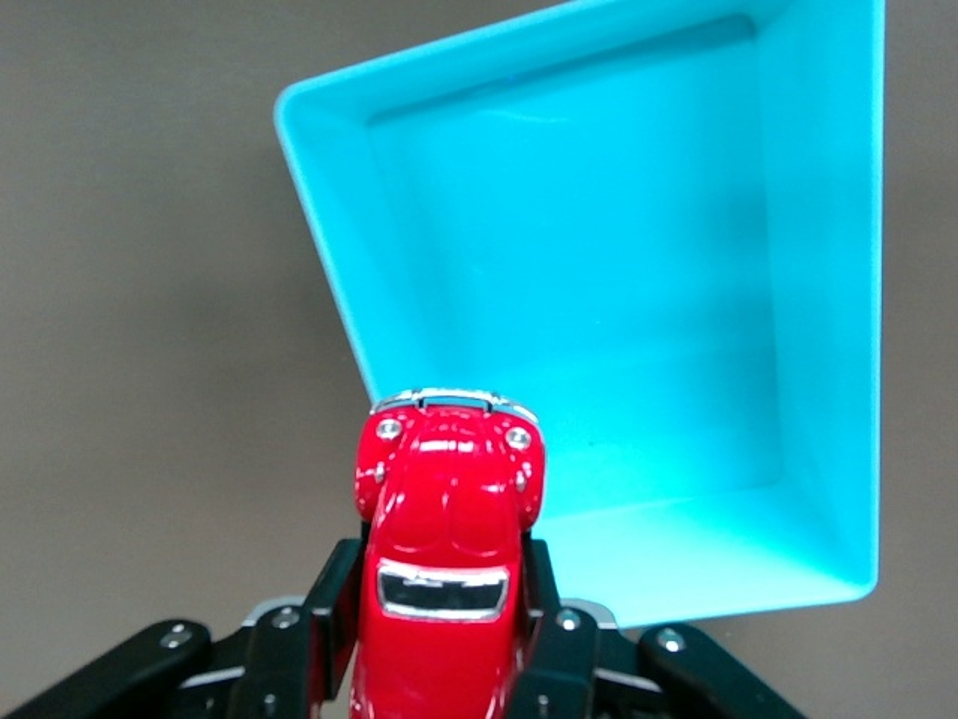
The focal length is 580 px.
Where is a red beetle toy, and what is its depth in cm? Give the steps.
Location: (451, 465)
Endpoints: (365, 553), (521, 556)
Apparent size = √((521 - 365)² + (556 - 553)²) = 156 px
True size ≈ 3.5 cm
Distance from the camera = focal length × true size / apparent size = 580 × 3.5 / 156 = 13.0 cm
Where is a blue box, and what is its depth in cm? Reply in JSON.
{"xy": [600, 213], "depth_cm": 33.4}
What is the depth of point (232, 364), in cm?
37.4
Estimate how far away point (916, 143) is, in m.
0.306
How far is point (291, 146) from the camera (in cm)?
26.1
